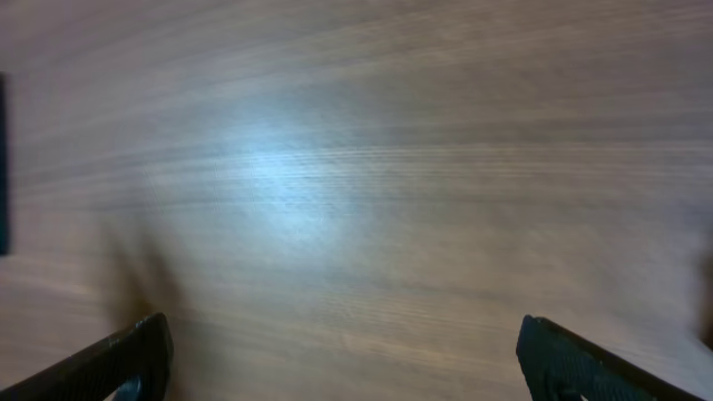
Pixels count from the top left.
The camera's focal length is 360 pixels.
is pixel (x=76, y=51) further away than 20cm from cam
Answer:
Yes
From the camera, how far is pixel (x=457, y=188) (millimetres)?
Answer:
238mm
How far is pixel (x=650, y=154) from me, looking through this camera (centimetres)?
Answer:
19.5cm
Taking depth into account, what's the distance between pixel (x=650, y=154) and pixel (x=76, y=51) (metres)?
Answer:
0.553m
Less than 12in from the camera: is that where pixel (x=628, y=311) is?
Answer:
Yes
